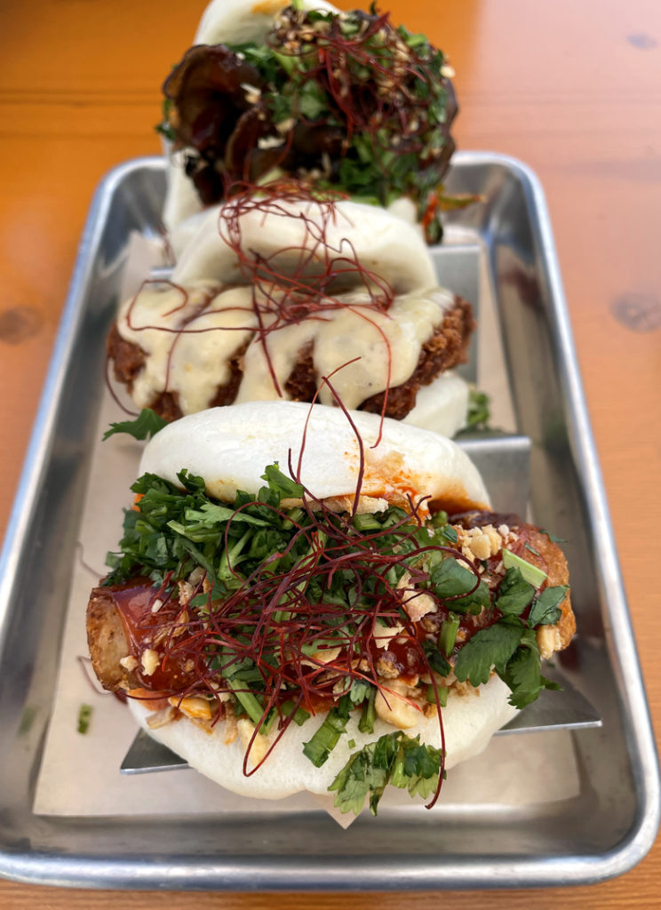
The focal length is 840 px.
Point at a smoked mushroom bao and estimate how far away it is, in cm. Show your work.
Pixel: (323, 602)
Edge pixels: (109, 562), (564, 646)
Size in the image = sqrt((564 - 109)^2 + (646 - 562)^2) = 463 px
Physical size ≈ 10.2 cm
Depth = focal length * physical size / size in the image = 840 * 10.2 / 463 = 18.5 cm
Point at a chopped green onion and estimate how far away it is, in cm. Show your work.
Pixel: (327, 733)
Edge pixels: (312, 762), (348, 698)
Size in the image = sqrt((348 - 312)^2 + (762 - 698)^2) = 73 px
Physical size ≈ 1.6 cm
Depth = focal length * physical size / size in the image = 840 * 1.6 / 73 = 18.4 cm
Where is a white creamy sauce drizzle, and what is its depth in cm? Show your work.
Pixel: (238, 325)
Edge pixels: (126, 339), (432, 333)
Size in the image = sqrt((432 - 126)^2 + (339 - 333)^2) = 306 px
Physical size ≈ 8.1 cm
Depth = focal length * physical size / size in the image = 840 * 8.1 / 306 = 22.2 cm
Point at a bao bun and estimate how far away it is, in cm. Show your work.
Pixel: (324, 476)
Edge pixels: (308, 405), (324, 793)
Size in the image = sqrt((324 - 308)^2 + (793 - 405)^2) = 388 px
Physical size ≈ 8.8 cm
Depth = focal length * physical size / size in the image = 840 * 8.8 / 388 = 19.1 cm
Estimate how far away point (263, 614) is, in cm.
17.7
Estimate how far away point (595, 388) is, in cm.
29.7
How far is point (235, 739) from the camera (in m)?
0.187
